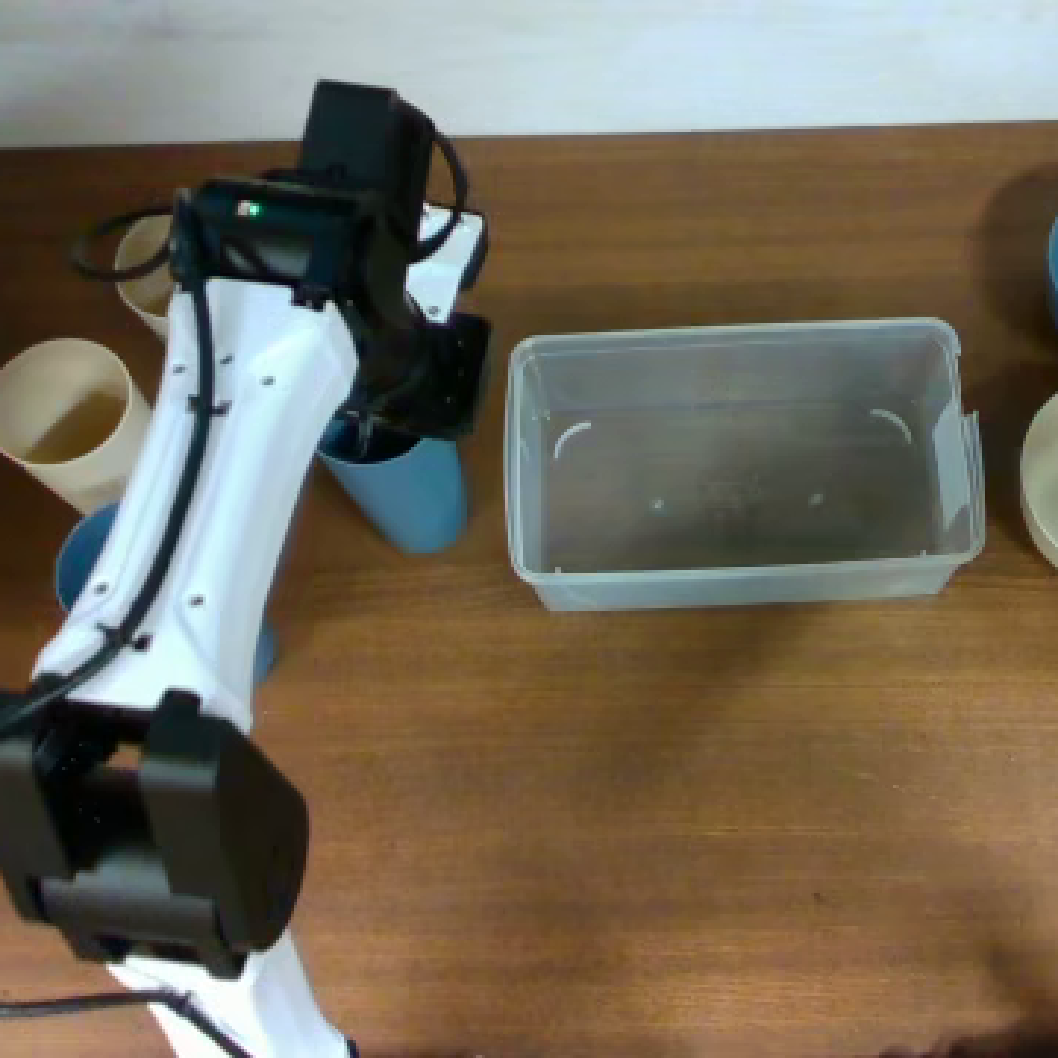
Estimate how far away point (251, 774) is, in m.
0.47
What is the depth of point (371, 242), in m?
0.55
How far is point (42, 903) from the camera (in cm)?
48.7
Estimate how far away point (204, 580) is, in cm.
47.2
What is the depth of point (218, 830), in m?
0.45
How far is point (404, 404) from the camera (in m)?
0.71
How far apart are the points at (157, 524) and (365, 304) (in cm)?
13.8
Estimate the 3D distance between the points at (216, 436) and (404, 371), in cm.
18.7
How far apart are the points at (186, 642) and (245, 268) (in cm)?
15.8
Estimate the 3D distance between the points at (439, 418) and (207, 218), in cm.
19.6
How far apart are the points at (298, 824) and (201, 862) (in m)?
0.07
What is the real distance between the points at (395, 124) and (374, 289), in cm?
11.4
